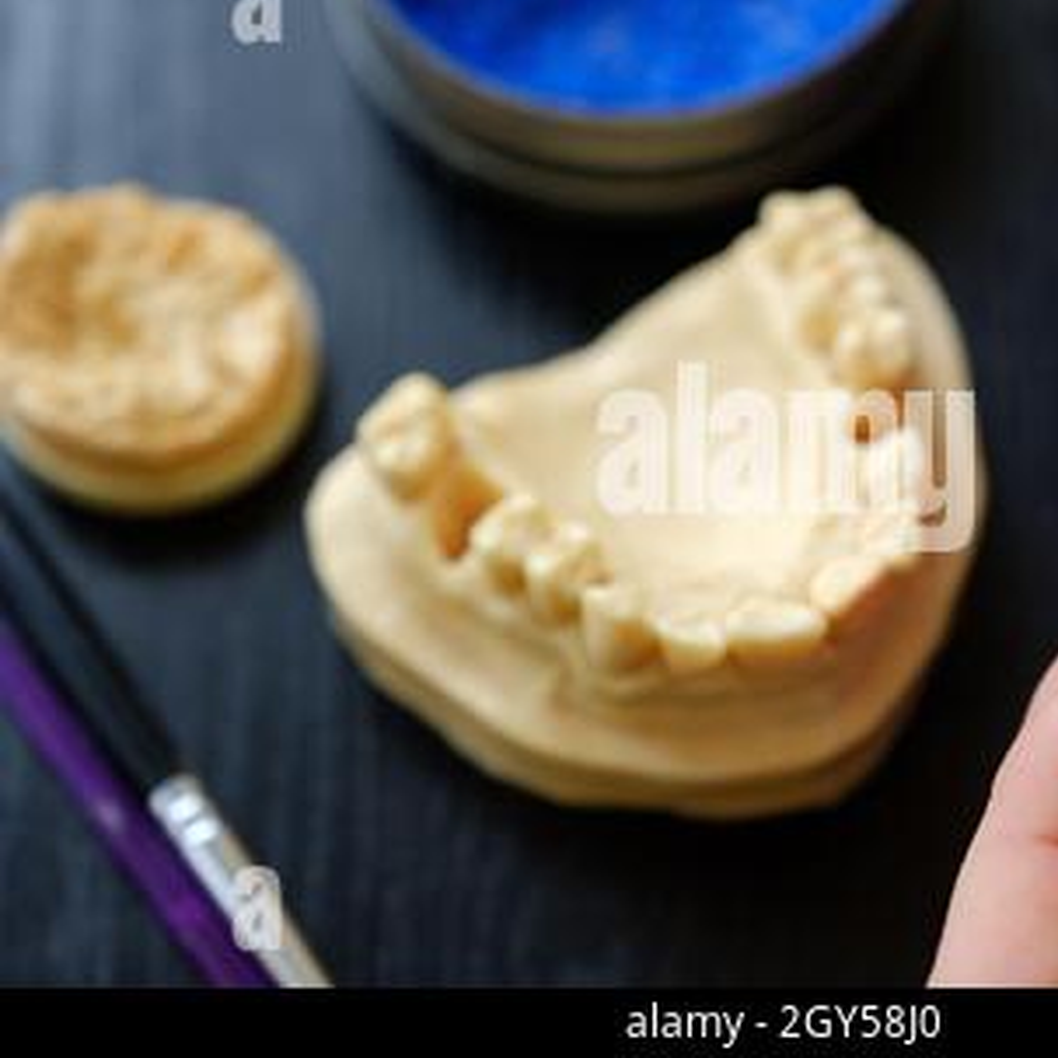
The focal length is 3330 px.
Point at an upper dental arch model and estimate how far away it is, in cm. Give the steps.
Location: (644, 588)
Opposite edges: (392, 693), (965, 371)
Apparent size = √((965 − 392)² + (693 − 371)²) = 657 px
Actual size ≈ 6.0 cm
Distance = focal length × actual size ÷ apparent size = 3330 × 6.0 ÷ 657 = 30.4 cm
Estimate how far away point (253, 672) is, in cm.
31.2
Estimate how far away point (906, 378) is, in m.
0.313
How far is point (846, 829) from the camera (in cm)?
30.6
